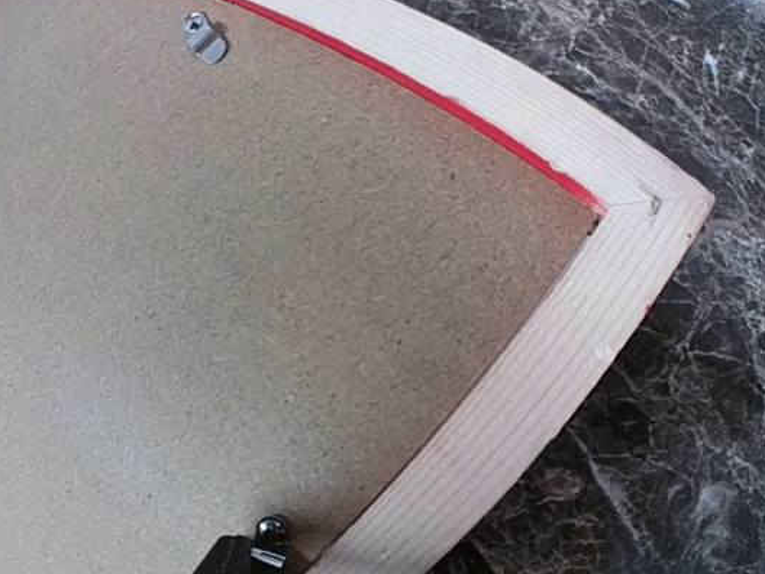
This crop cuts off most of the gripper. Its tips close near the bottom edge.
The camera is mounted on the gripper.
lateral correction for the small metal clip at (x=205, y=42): left
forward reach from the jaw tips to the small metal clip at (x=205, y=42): 0.080 m
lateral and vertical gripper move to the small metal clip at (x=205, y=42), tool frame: 0.039 m left / 0.102 m up
